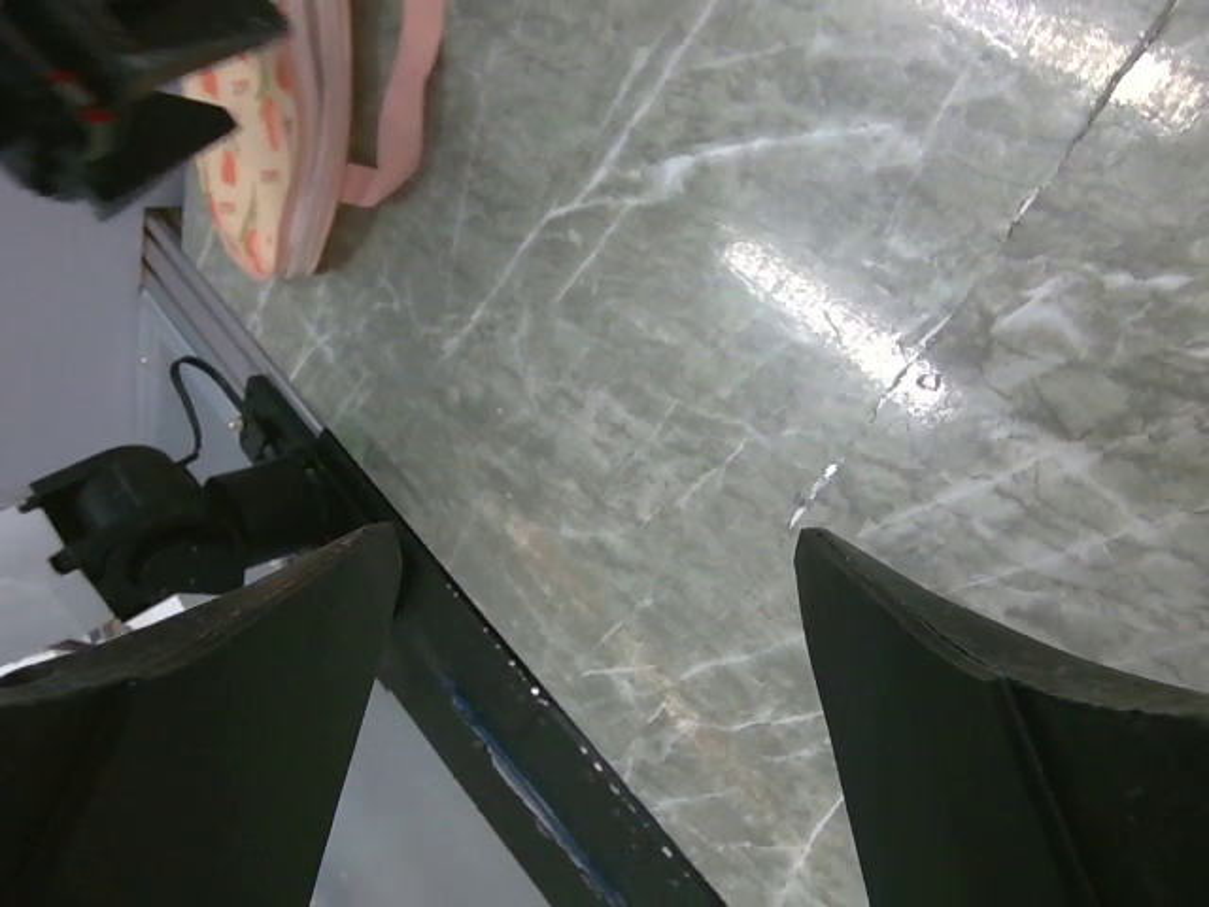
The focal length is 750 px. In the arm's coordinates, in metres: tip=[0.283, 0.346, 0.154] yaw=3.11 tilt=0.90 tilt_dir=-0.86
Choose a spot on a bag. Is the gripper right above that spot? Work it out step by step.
Bag: at (278, 174)
Going straight down, the gripper lands at: (874, 424)
Offset right in the picture ~ -0.337 m
Offset up in the picture ~ 0.099 m
Picture right, in the arm's axes = (cos(yaw), sin(yaw)) = (cos(3.11), sin(3.11)) = (-1.000, 0.032)
Picture up, in the arm's axes = (-sin(yaw), cos(yaw)) = (-0.032, -1.000)
Move = offset right * picture right + offset up * picture up = -0.337 * (-1.000, 0.032) + 0.099 * (-0.032, -1.000) = (0.334, -0.110) m
Target = tip + move = (0.283, 0.346) + (0.334, -0.110) = (0.617, 0.236) m
Length of the move = sqrt(0.334**2 + (-0.110)**2) = 0.352 m
Lined up (within 0.02 m)? 0.352 >= 0.02, so no
